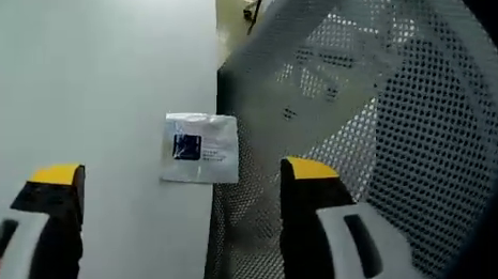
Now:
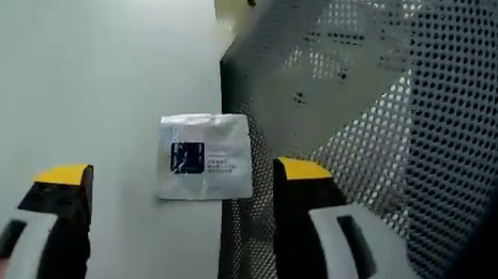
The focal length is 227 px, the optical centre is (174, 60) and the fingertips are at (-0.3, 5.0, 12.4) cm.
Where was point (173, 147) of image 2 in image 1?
[175, 137]
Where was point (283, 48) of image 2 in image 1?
[276, 64]
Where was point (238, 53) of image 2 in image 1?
[234, 66]
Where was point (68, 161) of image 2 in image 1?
[67, 158]
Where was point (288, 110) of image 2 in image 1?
[277, 117]
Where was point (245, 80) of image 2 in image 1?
[238, 88]
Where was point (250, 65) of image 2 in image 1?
[243, 76]
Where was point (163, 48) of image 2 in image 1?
[168, 54]
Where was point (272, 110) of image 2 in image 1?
[262, 115]
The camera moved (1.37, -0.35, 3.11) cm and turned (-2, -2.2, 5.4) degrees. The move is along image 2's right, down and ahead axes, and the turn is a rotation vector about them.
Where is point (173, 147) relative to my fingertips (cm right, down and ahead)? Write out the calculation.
Match in image 1: (175, 137)
Lens distortion: too large to triangulate
Estimated depth ≈ 15.0 cm
Right of the camera ≈ 0.0 cm
Down from the camera ≈ 6.1 cm
Offset = (right, down, depth) − fingertips = (0.0, 6.1, 15.0) − (-0.3, 5.0, 12.4) = (0.3, 1.1, 2.6) cm
Between the fingers? no
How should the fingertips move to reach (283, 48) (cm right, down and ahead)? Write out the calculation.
Match in image 1: (276, 64)
Lens distortion: small
Corrected for the turn = (276, 64) rotated by (2, 2.2, -5.4) degrees = (286, 46)
Shift in x = 286 − 283 = 3 px, too small to triangulate
Estimated depth ≈ 14.0 cm
Right of the camera ≈ 7.4 cm
Down from the camera ≈ -0.8 cm
Offset = (right, down, depth) − fingertips = (7.4, -0.8, 14.0) − (-0.3, 5.0, 12.4) = (7.7, -5.8, 1.6) cm
Between the fingers? no
